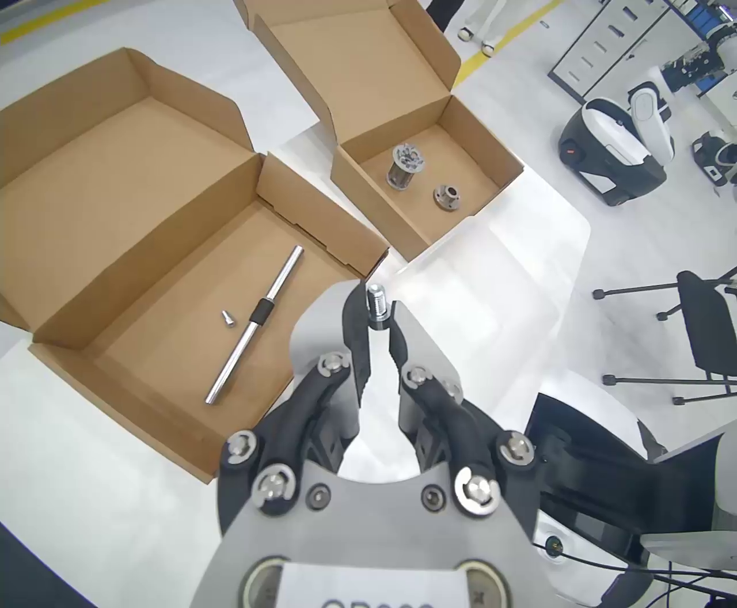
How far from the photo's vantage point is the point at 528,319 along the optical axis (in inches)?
19.75

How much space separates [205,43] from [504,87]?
205.4 cm

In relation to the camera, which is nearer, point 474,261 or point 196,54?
point 474,261

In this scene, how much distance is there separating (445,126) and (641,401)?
1856 millimetres

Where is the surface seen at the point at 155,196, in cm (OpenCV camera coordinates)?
(-25.3, -13.0, 31.5)

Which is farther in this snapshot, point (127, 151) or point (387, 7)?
point (387, 7)

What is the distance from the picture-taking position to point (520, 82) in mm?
2143

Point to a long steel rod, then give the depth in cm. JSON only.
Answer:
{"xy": [251, 333], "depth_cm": 34.2}

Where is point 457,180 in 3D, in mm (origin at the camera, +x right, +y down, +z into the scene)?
(183, -259, 563)

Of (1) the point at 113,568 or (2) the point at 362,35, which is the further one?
(2) the point at 362,35

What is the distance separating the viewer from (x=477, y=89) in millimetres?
1919

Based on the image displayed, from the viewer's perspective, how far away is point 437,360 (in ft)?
0.33

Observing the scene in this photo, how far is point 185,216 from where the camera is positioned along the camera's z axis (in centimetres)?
32.4

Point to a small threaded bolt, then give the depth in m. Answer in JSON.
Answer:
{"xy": [377, 307], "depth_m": 0.133}

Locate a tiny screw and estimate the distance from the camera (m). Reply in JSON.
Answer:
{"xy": [228, 318], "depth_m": 0.341}

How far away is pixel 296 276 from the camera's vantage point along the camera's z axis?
39.6 centimetres

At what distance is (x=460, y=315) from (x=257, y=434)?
0.43 meters

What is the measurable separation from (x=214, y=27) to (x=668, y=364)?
3274mm

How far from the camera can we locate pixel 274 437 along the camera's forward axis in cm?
7.5

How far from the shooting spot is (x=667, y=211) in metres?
2.23
